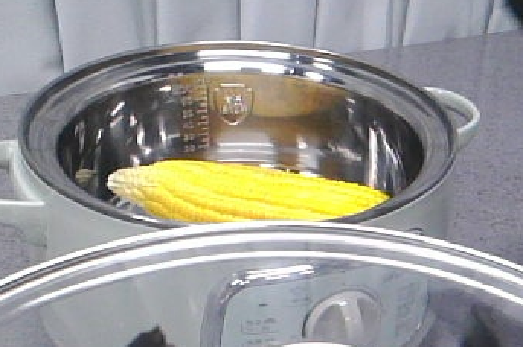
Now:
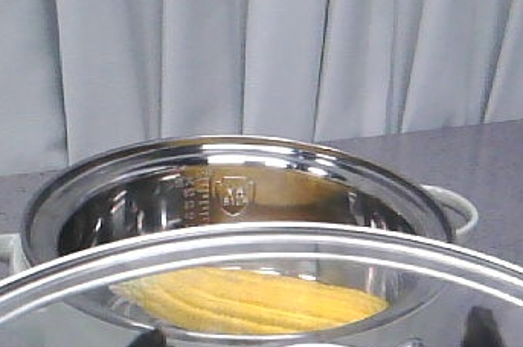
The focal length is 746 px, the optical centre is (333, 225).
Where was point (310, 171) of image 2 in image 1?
[307, 75]
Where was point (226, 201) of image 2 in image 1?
[225, 110]
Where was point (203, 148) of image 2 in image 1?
[199, 54]
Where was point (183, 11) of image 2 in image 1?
out of view
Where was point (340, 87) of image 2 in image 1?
out of view
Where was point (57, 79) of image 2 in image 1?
out of view
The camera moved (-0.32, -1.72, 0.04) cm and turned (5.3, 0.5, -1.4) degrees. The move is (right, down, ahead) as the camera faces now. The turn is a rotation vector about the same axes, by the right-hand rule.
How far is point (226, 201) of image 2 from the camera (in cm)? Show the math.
Same point in image 1: (225, 110)
Lens distortion: small
With the camera's turn undone = (225, 110) rotated by (-5.3, -0.5, 1.4) degrees = (221, 177)
Parallax in y = 177 - 201 = -24 px
Pixels from centre = 177 - 225 = -48 px
Depth = (focal length * move down - pixels from centre * move ahead) / parallax = (746 * (-1.72) - (-48) * 0.04) / (-24) = (-1283.12 - (-1.92)) / (-24) = -1281.2 / (-24) = 53.4 cm
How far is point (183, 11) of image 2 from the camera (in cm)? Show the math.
Same point in image 1: out of view, so can't triangulate
Depth ~ 74.2 cm
